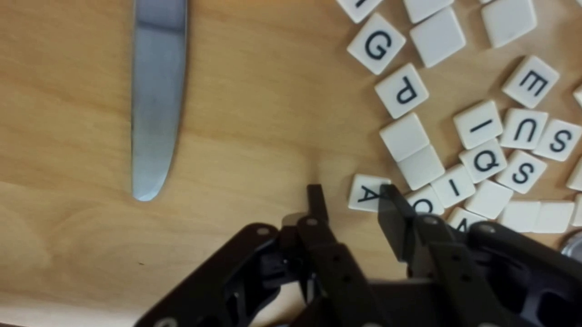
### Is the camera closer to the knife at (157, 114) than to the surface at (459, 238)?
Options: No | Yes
No

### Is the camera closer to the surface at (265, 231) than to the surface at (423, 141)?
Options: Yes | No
Yes

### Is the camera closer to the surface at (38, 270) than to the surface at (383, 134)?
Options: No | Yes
No

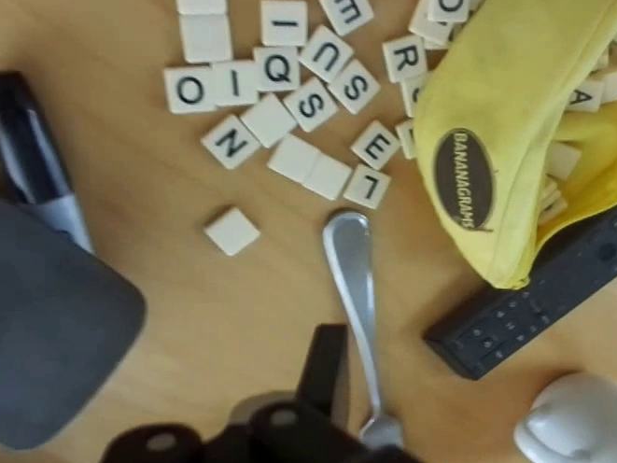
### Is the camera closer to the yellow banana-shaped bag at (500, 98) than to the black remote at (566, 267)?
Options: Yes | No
Yes

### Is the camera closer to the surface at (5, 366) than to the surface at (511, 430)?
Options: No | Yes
Yes

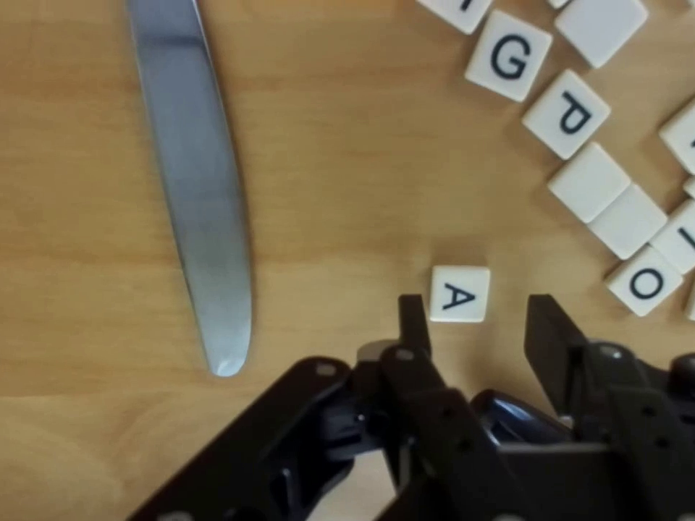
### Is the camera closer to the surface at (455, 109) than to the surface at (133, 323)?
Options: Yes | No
Yes

